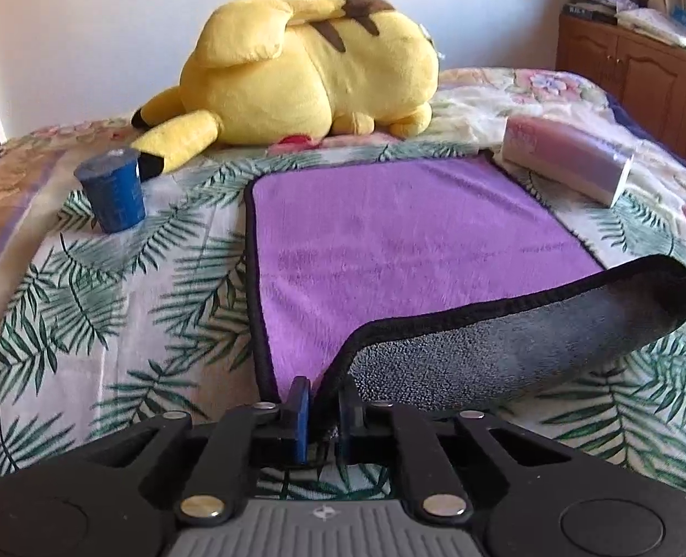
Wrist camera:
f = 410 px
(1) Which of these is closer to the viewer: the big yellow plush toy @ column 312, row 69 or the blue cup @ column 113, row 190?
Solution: blue cup
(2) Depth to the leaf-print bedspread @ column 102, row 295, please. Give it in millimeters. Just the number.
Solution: 272
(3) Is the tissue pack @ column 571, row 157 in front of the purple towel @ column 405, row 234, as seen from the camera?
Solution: nope
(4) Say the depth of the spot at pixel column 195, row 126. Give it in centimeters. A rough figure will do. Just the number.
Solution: 46
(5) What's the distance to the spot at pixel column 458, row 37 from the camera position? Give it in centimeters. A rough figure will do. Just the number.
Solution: 141
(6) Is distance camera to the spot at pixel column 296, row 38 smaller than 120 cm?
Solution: yep
